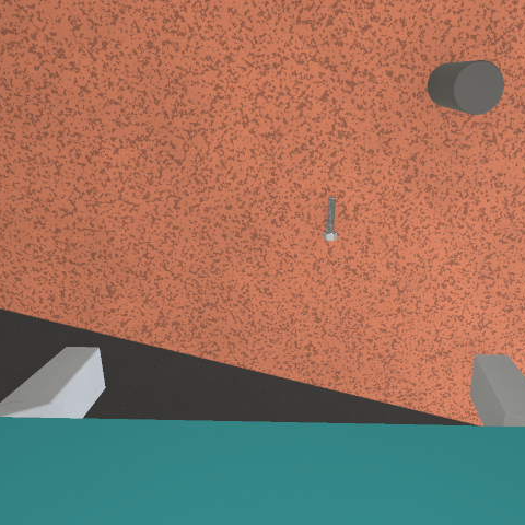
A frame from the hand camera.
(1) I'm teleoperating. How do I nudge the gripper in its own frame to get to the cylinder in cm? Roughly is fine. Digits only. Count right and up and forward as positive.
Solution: (+9, +7, +20)
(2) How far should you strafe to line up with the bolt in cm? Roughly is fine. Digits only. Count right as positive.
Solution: +1
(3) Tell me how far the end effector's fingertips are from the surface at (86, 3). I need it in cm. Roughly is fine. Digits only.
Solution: 33
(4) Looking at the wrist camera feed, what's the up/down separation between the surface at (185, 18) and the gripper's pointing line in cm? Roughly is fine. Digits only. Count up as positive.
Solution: +11
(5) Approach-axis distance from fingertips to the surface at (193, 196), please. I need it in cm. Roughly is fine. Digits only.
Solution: 27
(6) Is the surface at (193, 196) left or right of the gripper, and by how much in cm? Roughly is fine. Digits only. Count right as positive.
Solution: -10
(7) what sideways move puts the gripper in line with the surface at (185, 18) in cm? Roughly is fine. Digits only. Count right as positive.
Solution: -9
